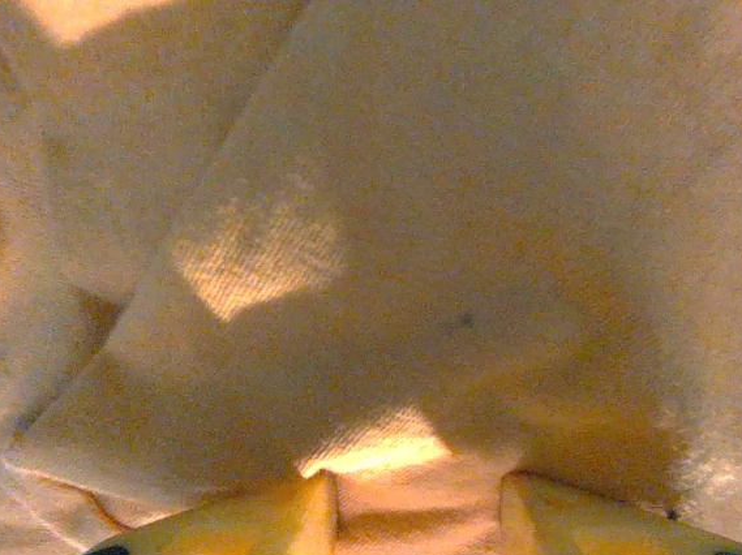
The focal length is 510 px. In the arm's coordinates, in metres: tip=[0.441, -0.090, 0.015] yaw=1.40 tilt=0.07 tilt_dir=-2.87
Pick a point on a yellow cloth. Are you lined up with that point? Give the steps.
Yellow cloth: at (412, 533)
Where the gripper would land: (418, 497)
Gap right in the image ~ 0.000 m
Gap up in the image ~ -0.009 m
Image right, in the arm's axes = (cos(yaw), sin(yaw)) = (cos(1.40), sin(1.40)) = (0.170, 0.985)
Image up, in the arm's axes = (-sin(yaw), cos(yaw)) = (-0.985, 0.170)
Move = gap right * image right + gap up * image up = 0.000 * (0.170, 0.985) + (-0.009) * (-0.985, 0.170) = (0.009, -0.002) m
Target = tip + move = (0.441, -0.090) + (0.009, -0.002) = (0.450, -0.092) m
Length of the move = sqrt(0.009**2 + (-0.002)**2) = 0.009 m
Lined up (within 0.02 m)? 0.009 < 0.02, so yes
